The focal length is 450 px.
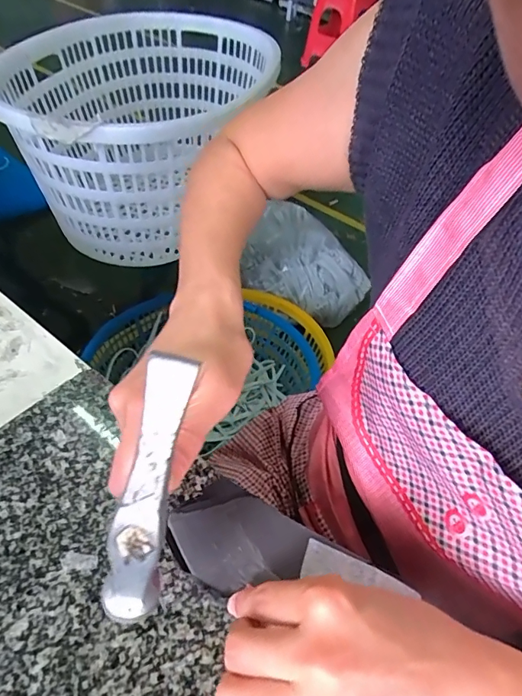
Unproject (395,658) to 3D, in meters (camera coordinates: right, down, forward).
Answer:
(0.060, 0.137, 0.203)

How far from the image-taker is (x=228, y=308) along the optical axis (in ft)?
0.947

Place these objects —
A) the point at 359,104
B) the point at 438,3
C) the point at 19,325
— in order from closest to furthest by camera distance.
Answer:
the point at 438,3 < the point at 359,104 < the point at 19,325

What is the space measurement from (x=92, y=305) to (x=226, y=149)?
1276mm

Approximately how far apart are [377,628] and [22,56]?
41.69 inches

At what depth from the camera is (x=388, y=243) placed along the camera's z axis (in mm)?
285

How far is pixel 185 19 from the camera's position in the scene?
99.3 cm

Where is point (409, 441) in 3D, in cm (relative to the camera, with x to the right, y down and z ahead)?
(9.3, 5.9, 28.8)

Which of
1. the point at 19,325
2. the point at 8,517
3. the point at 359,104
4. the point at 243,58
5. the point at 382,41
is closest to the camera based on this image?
the point at 382,41

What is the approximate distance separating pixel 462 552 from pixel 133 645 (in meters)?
0.201

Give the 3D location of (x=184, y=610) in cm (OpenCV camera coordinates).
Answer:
(-4.7, 15.9, 27.7)

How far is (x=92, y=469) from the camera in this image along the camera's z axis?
32.9 centimetres

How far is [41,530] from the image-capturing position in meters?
0.299

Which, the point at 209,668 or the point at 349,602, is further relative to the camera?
the point at 209,668

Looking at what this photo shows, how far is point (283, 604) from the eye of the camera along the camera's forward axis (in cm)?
22.4

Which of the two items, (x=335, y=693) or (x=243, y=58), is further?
(x=243, y=58)

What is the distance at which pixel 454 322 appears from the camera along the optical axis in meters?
0.239

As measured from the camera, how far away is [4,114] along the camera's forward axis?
2.288 feet

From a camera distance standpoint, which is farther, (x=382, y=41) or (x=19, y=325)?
(x=19, y=325)

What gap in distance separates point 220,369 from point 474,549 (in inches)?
7.18

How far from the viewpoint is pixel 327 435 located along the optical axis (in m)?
0.462

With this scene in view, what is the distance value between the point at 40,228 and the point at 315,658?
4.836 ft

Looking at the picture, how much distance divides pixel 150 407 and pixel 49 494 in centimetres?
17.3
